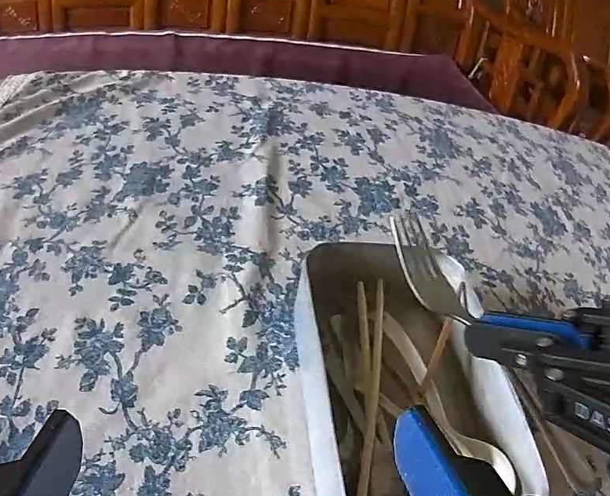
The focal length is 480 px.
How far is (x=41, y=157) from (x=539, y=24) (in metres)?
1.433

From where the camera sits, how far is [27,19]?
3.491 ft

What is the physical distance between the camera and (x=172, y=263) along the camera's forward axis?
1.185 ft

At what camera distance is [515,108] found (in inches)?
40.93

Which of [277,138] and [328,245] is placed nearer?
[328,245]

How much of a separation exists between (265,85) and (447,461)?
619 mm

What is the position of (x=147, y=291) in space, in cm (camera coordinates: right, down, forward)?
(-11.4, 3.1, 33.7)

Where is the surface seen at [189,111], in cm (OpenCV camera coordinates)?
(-13.5, -16.6, 55.4)

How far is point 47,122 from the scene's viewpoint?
1.629 feet

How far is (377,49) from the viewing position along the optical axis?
1262 millimetres

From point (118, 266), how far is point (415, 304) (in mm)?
229

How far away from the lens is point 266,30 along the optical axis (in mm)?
1200

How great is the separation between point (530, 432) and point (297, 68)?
0.934 meters

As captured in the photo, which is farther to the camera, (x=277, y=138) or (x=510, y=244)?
(x=277, y=138)

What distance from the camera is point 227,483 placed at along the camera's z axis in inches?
9.58

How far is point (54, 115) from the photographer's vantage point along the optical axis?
51.0 cm

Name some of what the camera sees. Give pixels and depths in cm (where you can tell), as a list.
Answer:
- tray (312,382)
- blue-flowered tablecloth (124,241): 37.2 cm

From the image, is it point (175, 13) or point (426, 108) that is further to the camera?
point (175, 13)
